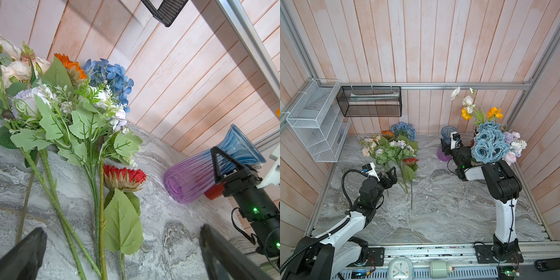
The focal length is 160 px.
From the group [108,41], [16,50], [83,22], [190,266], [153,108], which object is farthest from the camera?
[153,108]

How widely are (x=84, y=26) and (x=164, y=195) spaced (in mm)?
460

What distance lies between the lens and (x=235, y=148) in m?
0.371

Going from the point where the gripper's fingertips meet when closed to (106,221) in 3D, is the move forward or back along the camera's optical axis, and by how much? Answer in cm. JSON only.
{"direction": "forward", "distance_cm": 15.8}

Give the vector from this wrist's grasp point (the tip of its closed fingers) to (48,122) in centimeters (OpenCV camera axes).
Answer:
(-10.7, -7.5, 9.8)

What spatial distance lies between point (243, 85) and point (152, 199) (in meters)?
0.500

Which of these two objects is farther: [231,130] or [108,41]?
[108,41]

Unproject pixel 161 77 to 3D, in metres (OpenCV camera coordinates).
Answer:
(0.064, -0.185, 0.521)

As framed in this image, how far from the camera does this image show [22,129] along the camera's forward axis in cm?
19.7

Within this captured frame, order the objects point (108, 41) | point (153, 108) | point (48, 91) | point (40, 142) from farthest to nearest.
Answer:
point (153, 108), point (108, 41), point (40, 142), point (48, 91)

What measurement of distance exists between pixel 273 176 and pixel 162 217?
0.231 metres

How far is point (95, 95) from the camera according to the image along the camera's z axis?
0.234 meters

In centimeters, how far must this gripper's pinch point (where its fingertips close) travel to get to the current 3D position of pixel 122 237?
18.2

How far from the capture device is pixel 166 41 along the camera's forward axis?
0.457 metres

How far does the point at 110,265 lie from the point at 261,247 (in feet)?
0.920

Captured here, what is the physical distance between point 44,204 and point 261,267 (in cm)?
52.3

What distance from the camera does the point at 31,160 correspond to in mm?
214

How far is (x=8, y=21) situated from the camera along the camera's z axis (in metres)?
0.346

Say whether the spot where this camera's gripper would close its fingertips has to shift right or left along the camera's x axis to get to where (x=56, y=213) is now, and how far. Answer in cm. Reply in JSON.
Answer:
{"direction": "left", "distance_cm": 11.2}

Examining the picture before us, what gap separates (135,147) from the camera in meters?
0.306

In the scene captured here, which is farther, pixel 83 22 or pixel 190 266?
pixel 83 22

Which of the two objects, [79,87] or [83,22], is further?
[83,22]

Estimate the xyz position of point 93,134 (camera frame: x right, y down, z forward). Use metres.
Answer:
(-0.081, -0.009, 0.260)

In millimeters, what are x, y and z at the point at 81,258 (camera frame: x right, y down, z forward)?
(-83, 155, 207)

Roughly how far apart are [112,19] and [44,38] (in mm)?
180

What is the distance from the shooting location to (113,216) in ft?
0.830

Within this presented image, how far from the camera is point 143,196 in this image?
0.372m
